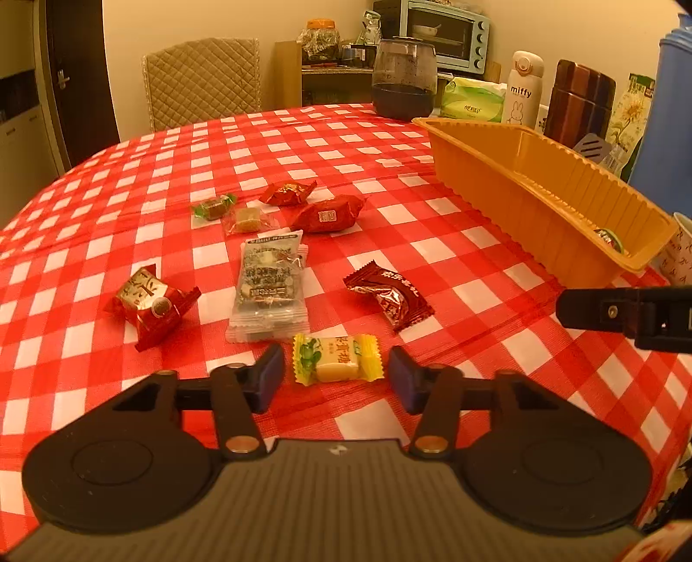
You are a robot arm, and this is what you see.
Comparing the point at (494, 394) with the point at (152, 291), the nearer to the camera is the point at (494, 394).
From where the picture was taken, the point at (227, 141) is about 17 inches away.
The 3D distance between the point at (325, 88) and the point at (152, 291) comes to 55 inches.
The actual distance between the point at (485, 420) and the point at (227, 141) is close to 19 inches.
The camera is separated from the point at (325, 88) by 50 inches.
The z-distance from the camera to the point at (485, 420) is 5 inches.
From the lens, the point at (414, 402) is about 4 inches away.
The point at (547, 343) lies at roughly 7 inches from the camera.
